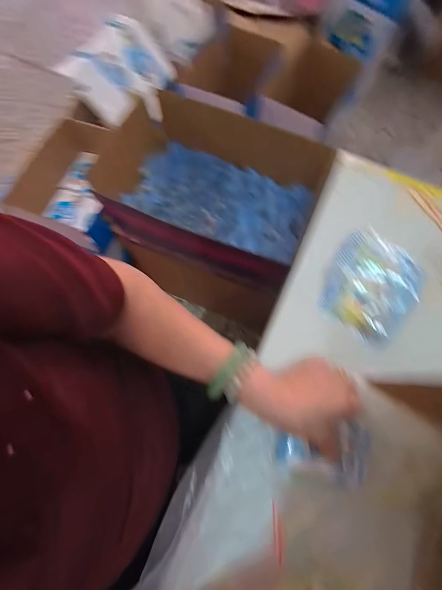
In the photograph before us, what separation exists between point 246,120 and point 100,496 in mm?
683

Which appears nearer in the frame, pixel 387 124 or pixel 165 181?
pixel 165 181

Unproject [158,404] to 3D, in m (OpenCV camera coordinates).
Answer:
(-0.076, 0.137, 0.310)

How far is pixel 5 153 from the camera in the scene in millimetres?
1396

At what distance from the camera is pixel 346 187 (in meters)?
0.442

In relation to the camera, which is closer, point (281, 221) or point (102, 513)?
point (102, 513)

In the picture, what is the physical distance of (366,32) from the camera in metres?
1.169

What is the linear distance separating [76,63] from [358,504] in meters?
1.161

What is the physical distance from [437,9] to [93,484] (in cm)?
255.2

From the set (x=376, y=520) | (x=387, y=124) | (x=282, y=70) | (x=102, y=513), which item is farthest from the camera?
(x=387, y=124)

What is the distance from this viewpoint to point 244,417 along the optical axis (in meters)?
0.327

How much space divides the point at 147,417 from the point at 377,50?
69.05 inches

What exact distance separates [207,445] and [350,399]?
7.41 inches

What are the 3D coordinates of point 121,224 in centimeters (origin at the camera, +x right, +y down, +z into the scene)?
(-24.0, -16.8, 64.4)

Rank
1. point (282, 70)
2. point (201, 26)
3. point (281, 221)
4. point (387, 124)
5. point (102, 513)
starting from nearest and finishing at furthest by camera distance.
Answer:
point (102, 513) < point (281, 221) < point (282, 70) < point (201, 26) < point (387, 124)

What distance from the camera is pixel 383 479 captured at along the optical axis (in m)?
0.294

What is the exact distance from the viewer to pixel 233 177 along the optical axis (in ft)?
2.137

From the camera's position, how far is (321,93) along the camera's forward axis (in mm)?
870

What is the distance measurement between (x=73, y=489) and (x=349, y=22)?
182.0cm

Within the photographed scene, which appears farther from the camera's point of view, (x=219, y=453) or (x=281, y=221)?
(x=281, y=221)

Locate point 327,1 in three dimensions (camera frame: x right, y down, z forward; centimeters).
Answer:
(48.7, -131.9, 121.7)

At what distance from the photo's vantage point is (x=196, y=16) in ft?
3.077

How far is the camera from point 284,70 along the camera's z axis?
2.754ft
